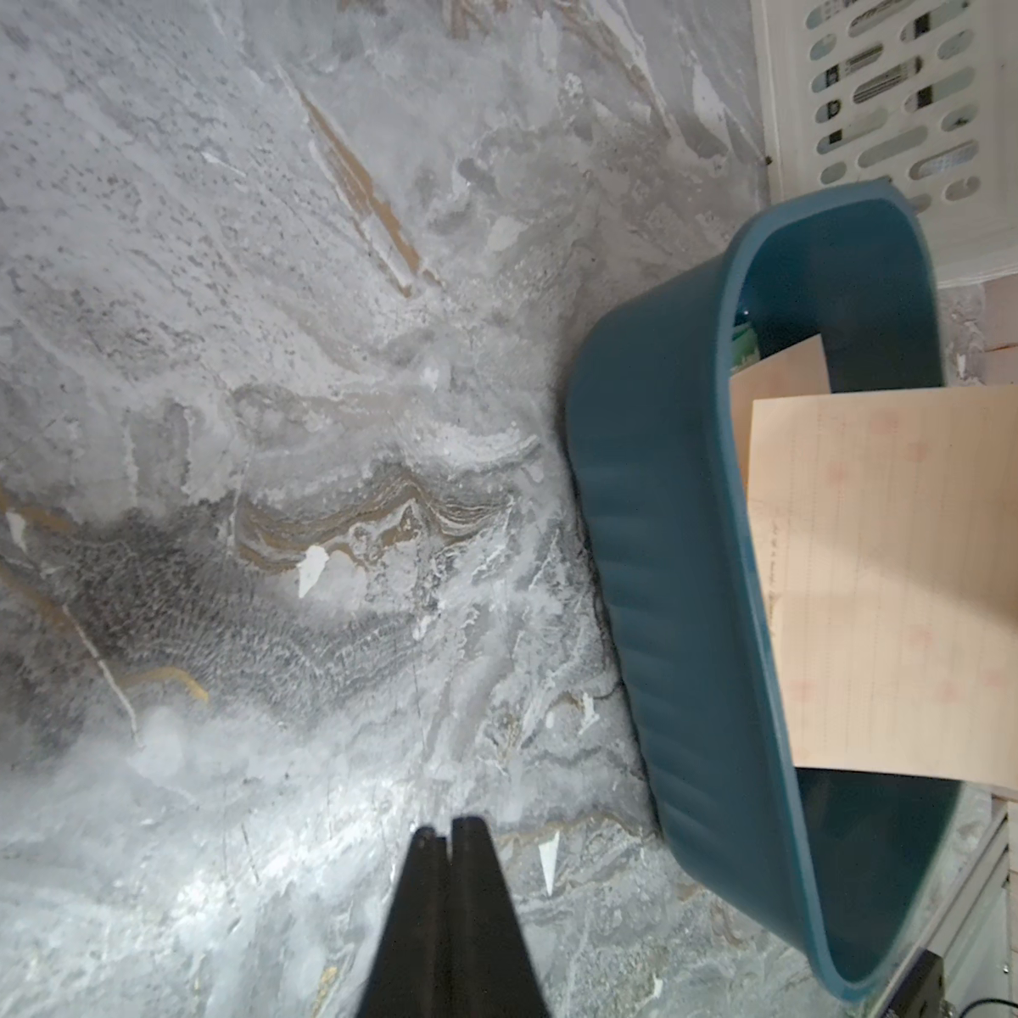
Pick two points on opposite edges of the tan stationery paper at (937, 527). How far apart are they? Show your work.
Physical size ≈ 12.7 cm
Opposite edges: (921, 775), (947, 389)
Size in the image = √((947 − 921)² + (775 − 389)²) = 387 px
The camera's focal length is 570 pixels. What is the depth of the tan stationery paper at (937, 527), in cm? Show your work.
Distance = focal length × physical size ÷ size in the image = 570 × 12.7 ÷ 387 = 18.7 cm
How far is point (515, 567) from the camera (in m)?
0.186
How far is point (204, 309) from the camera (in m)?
0.132
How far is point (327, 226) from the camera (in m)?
0.148
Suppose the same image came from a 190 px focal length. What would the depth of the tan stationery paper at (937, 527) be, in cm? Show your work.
Distance = focal length × physical size ÷ size in the image = 190 × 12.7 ÷ 387 = 6.2 cm
